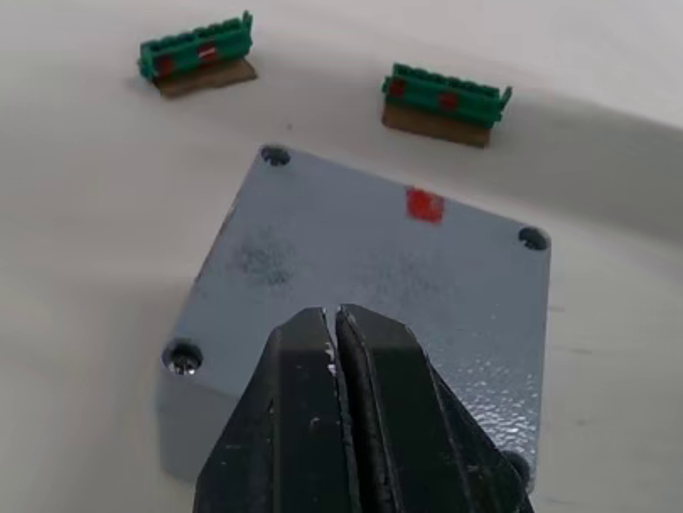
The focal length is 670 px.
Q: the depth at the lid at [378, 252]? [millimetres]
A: 149 mm
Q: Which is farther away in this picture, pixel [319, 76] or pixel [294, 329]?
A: pixel [319, 76]
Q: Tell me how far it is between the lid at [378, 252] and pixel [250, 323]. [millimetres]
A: 35 mm
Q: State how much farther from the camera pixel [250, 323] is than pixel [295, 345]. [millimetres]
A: 53 mm
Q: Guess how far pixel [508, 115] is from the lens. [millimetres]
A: 278 mm
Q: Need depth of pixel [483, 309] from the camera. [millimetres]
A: 147 mm
